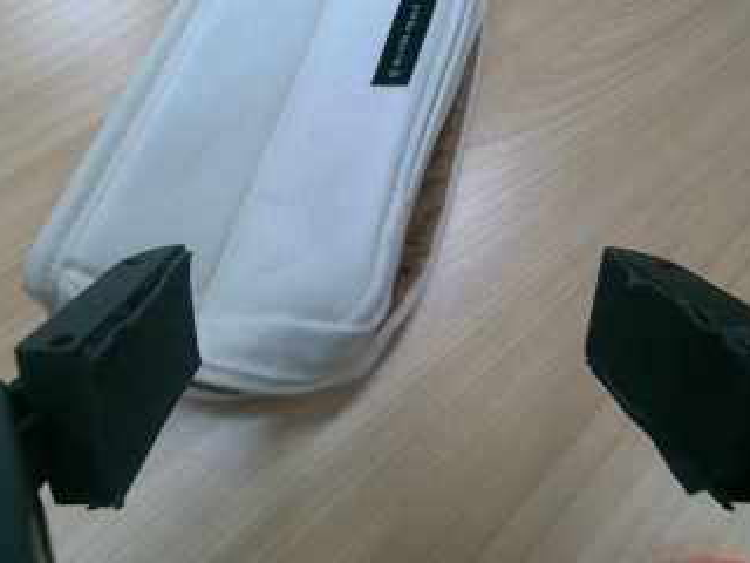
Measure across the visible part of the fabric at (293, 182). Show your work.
Real size ~ 12.0 cm
Endpoints: (99, 138), (410, 209)
Size in the image = sqrt((410 - 99)**2 + (209 - 138)**2) = 319 px
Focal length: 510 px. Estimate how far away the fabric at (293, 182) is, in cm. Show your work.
Depth = focal length * real size / size in the image = 510 * 12.0 / 319 = 19.2 cm
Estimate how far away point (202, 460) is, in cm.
15.6
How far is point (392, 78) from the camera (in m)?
0.198
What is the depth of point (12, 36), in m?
0.213
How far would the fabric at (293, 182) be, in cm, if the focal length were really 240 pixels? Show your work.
Depth = focal length * real size / size in the image = 240 * 12.0 / 319 = 9.0 cm
